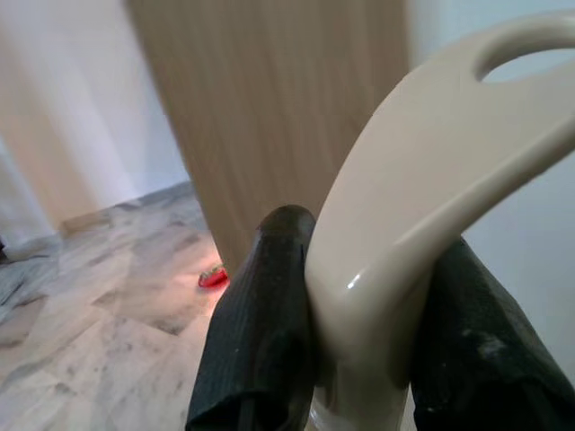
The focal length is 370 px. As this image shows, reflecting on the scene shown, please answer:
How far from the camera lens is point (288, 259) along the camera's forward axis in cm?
6.7

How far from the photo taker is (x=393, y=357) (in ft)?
0.21

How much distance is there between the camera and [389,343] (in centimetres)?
6.3

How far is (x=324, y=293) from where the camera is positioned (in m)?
0.06

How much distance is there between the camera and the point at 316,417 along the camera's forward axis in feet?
0.24

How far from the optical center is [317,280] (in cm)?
6.3

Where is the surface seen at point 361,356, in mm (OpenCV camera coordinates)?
(13, 25, 63)

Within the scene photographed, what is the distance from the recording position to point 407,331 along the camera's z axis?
64 mm

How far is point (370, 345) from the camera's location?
0.06 m

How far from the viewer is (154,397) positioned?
1.12 meters
